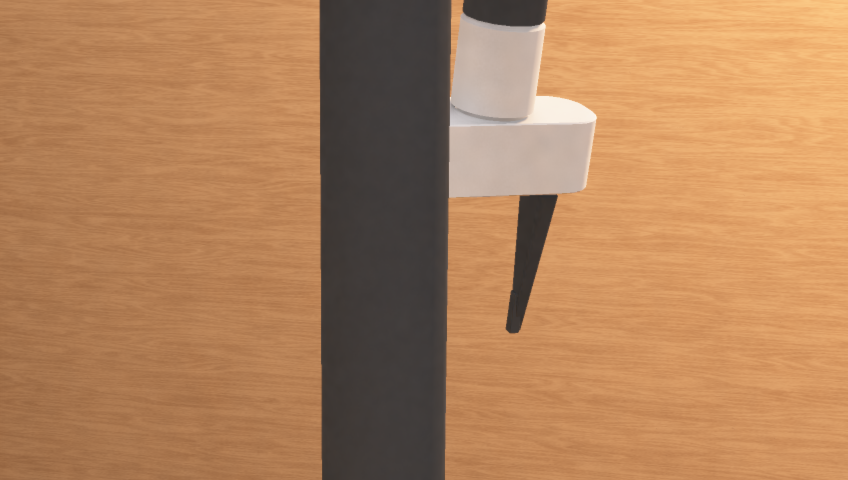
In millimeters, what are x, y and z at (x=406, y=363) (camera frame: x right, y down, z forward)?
(-6, 46, 618)

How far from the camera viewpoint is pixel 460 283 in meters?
4.050

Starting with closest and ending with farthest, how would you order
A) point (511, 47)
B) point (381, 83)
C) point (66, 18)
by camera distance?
point (381, 83), point (511, 47), point (66, 18)

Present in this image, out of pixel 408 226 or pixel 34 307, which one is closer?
pixel 408 226

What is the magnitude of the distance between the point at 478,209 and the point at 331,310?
133.88 inches

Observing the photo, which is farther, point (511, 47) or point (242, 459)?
point (242, 459)

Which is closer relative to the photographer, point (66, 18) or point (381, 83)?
point (381, 83)

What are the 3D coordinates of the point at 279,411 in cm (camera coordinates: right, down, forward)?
(-36.3, 43.1, 420.5)

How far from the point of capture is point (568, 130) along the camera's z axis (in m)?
0.978

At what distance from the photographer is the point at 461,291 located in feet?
13.291

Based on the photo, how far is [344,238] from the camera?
2.000ft

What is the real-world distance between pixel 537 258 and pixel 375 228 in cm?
43.0

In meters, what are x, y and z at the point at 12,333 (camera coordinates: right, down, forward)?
(-1.074, 0.244, 4.367)

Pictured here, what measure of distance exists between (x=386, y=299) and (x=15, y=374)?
3927 millimetres

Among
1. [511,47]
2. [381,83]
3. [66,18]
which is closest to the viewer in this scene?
[381,83]

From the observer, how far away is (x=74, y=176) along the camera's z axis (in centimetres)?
427.2

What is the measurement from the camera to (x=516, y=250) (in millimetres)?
1036

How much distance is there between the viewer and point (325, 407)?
637mm

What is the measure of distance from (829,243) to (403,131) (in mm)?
3357

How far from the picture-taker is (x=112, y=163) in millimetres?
4241

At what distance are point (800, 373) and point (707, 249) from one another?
0.357 m

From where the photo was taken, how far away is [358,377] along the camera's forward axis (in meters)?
0.620

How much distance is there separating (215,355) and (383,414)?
11.984 feet
